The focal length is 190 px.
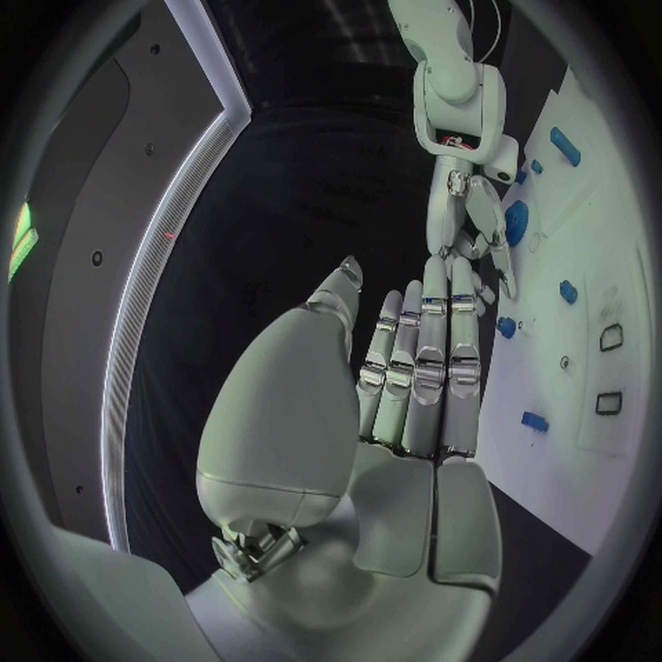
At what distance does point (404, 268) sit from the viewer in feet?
1.934

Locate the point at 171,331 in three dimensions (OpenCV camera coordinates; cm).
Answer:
(-82.4, 0.0, 74.5)

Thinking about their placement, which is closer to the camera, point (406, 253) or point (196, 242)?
point (406, 253)

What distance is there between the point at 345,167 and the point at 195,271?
83.1 centimetres

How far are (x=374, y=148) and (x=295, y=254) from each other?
58.1 cm

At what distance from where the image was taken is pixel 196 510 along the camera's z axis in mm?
544

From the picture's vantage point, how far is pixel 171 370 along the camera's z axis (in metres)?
0.699

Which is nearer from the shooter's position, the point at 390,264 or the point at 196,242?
the point at 390,264

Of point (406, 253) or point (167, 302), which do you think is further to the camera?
point (167, 302)

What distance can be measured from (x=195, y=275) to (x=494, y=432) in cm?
113.3

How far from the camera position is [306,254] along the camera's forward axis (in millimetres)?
666

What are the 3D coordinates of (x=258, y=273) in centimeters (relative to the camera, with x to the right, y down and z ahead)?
(-29.6, -18.2, 69.1)

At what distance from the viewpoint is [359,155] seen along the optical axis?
73.1 cm

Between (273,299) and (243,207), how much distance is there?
0.488 metres

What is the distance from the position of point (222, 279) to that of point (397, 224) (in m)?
0.737

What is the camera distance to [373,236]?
0.631m

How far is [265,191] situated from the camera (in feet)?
2.590

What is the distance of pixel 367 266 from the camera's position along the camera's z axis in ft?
2.015

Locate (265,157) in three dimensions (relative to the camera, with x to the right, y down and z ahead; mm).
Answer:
(-394, -797, 863)

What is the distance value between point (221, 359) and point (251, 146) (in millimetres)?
1094

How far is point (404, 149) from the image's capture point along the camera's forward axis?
2.295ft
